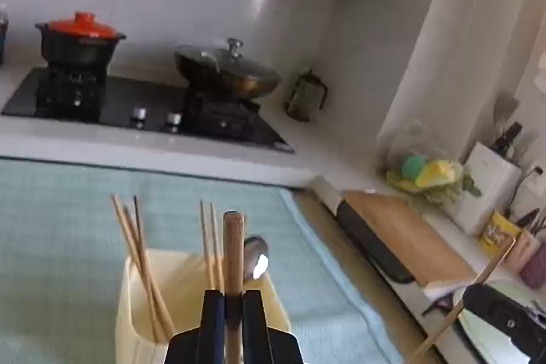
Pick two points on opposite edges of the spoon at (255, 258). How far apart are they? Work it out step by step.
True size ≈ 5.5 cm
Edge pixels: (254, 235), (256, 279)
Apparent size = √((256 − 254)² + (279 − 235)²) = 44 px
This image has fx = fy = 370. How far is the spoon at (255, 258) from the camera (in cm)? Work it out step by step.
Distance = focal length × true size / apparent size = 370 × 5.5 / 44 = 46.2 cm
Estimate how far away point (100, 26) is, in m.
0.858
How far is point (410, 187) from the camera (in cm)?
99.0
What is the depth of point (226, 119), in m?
1.030
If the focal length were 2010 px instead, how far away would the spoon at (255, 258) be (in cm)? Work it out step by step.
Distance = focal length × true size / apparent size = 2010 × 5.5 / 44 = 251.2 cm
